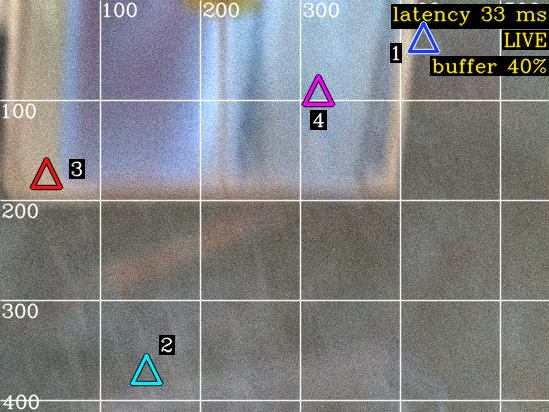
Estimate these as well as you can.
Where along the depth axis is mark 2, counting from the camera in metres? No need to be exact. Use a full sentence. In camera coordinates, mark 2 has a depth of 0.16 m.
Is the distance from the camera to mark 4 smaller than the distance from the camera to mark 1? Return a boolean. true
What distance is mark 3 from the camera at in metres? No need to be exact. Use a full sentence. Looking through the camera, mark 3 is about 0.12 m away.
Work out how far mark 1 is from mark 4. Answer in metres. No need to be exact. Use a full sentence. The direct distance between mark 1 and mark 4 works out to 0.09 m.
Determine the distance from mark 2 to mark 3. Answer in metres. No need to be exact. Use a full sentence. The Euclidean distance from mark 2 to mark 3 measures 0.07 m.
